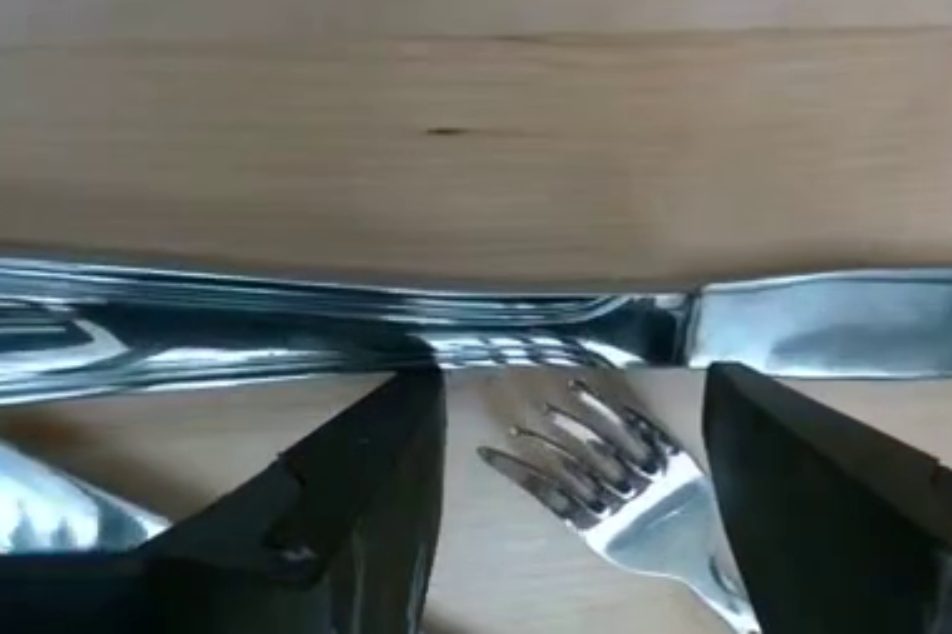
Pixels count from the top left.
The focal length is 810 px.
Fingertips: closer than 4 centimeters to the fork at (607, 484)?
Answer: yes
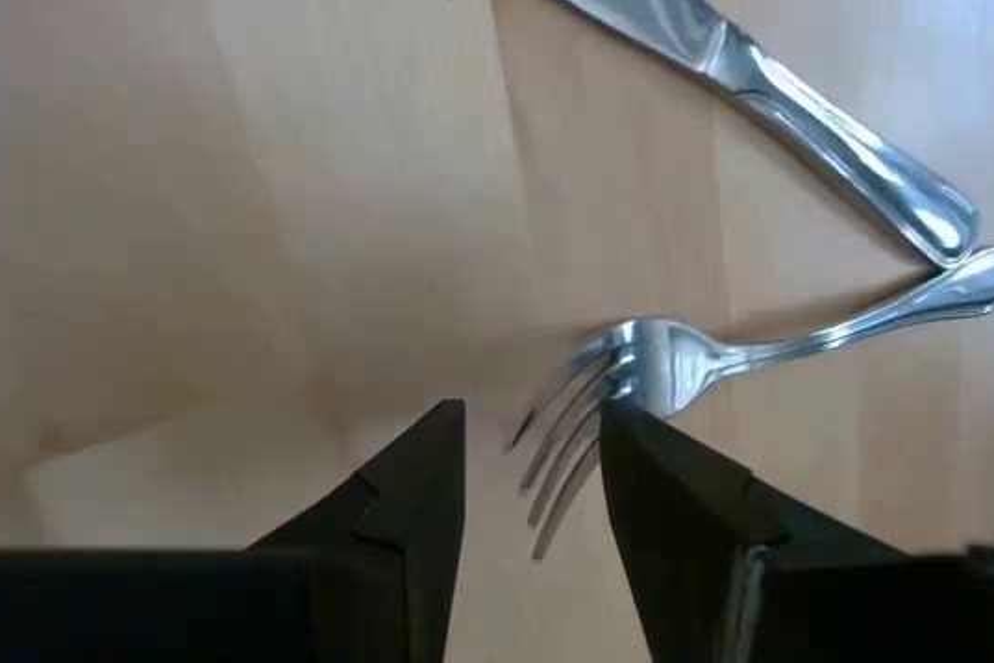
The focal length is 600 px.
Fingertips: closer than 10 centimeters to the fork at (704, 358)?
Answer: yes
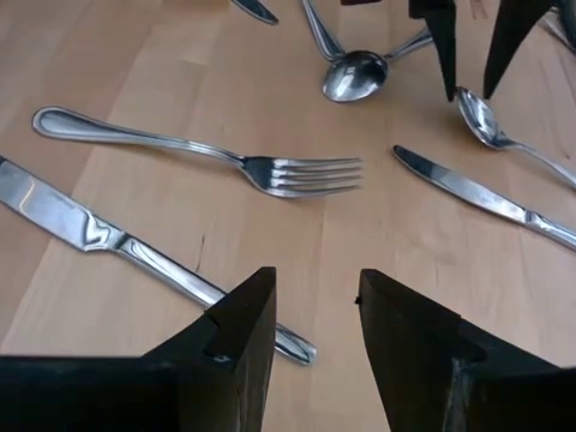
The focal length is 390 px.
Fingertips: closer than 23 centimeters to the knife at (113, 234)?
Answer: yes
